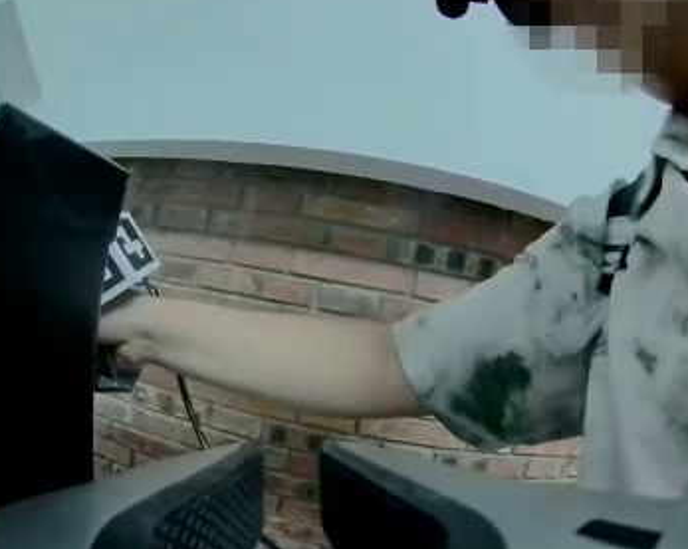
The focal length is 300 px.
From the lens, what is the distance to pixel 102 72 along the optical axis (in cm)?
42.5

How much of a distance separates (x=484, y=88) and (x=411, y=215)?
0.880 ft

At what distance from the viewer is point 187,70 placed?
43.7 centimetres

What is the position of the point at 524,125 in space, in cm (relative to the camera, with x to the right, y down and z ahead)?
(31.8, -25.6, 47.1)

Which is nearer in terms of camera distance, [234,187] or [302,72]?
[302,72]

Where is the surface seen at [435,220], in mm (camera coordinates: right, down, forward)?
(185, -108, 604)

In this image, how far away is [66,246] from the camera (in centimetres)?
7.3

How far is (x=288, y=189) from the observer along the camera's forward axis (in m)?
0.590

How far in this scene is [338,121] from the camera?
447 mm

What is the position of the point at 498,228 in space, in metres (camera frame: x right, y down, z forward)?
(0.325, -0.097, 0.612)

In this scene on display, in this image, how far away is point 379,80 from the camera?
0.456 metres

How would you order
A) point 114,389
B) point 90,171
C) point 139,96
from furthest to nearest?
point 139,96 > point 114,389 > point 90,171

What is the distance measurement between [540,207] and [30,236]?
0.645 meters

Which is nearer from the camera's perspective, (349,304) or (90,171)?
(90,171)

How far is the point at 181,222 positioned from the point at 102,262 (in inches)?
21.75

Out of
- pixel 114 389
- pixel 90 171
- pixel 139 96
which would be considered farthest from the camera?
pixel 139 96

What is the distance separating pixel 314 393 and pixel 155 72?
2.003 ft

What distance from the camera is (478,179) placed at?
0.461 meters

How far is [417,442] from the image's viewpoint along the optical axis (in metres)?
0.574

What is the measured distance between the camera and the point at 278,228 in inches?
23.00

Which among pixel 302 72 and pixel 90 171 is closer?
pixel 90 171

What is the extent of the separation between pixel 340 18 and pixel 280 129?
0.842 ft

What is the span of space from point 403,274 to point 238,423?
0.455 meters
